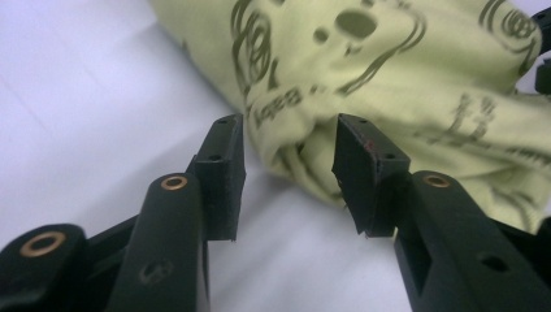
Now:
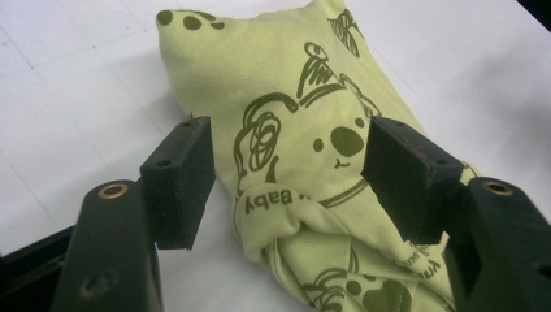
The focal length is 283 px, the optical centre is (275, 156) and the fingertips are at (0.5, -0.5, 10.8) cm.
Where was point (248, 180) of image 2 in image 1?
[253, 92]
